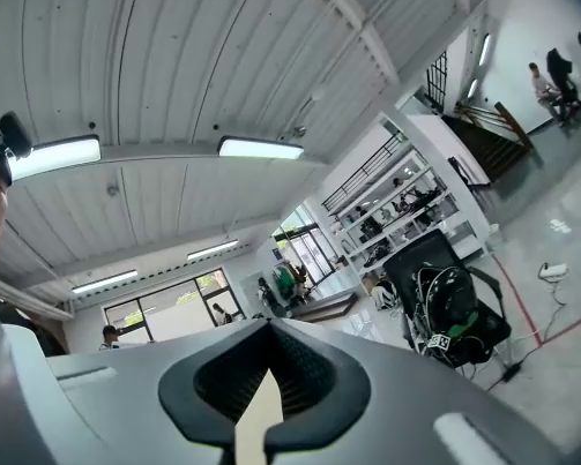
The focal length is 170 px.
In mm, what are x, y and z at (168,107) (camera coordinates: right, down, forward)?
(-1001, -1070, 1065)

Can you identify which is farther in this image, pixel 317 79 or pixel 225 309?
pixel 225 309

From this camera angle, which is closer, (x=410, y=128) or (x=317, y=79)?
(x=317, y=79)

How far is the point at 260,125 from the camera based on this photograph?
185.4 centimetres

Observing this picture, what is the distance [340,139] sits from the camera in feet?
10.085

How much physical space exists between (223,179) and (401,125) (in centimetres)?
292.2

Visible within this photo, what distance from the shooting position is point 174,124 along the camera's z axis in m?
1.231

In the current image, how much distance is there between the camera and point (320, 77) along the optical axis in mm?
1650

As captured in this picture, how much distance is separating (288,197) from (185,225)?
7.969 ft

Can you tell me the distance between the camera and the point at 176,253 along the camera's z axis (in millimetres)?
3387

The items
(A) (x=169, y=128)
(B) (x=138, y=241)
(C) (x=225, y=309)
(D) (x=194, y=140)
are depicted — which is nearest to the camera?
(A) (x=169, y=128)

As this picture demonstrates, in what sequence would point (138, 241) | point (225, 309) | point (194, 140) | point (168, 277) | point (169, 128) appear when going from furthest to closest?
point (225, 309), point (168, 277), point (138, 241), point (194, 140), point (169, 128)

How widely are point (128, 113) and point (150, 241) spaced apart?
2.254 m

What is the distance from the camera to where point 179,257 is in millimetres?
3678

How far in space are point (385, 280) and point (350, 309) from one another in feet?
3.774

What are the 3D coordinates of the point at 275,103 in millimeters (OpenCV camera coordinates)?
(-133, -1446, 1683)

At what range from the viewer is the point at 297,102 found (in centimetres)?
182.7

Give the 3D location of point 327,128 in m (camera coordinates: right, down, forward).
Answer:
(0.632, -1.681, 2.597)

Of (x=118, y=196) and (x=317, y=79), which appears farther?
(x=317, y=79)

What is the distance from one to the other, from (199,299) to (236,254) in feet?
6.029

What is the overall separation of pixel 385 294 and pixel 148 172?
3479mm

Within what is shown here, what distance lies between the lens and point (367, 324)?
8.017 feet

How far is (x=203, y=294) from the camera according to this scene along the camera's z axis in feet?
14.644
